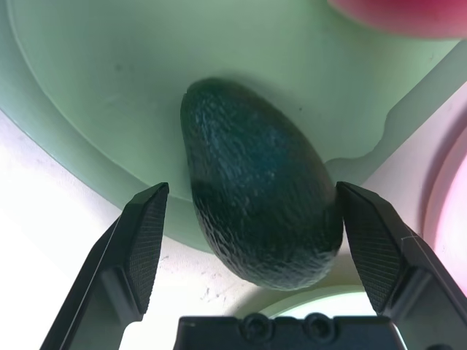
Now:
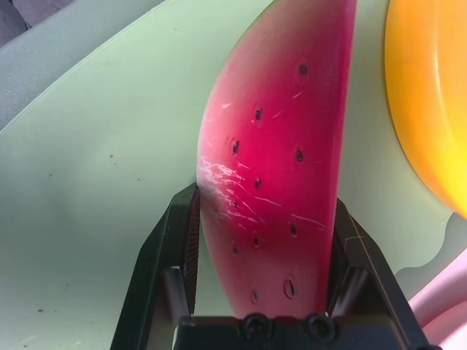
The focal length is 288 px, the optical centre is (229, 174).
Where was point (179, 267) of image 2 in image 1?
on the gripper
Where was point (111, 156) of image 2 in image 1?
out of view
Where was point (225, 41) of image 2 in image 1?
out of view
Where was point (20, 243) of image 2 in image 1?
[96, 32]
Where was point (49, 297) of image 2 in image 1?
[130, 85]
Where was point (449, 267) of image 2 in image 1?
out of view
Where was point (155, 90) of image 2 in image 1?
out of view
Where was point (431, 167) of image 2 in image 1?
out of view
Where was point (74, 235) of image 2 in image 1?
[143, 19]
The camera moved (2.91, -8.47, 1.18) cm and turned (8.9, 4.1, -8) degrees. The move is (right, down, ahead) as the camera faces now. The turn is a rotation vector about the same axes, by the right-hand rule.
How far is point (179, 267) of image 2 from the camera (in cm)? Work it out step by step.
Same point in image 1: it moves with the camera, so can't triangulate
Depth ≈ 8.0 cm
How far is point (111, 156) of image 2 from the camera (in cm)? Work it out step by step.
Same point in image 1: out of view, so can't triangulate
Depth ≈ 12.7 cm
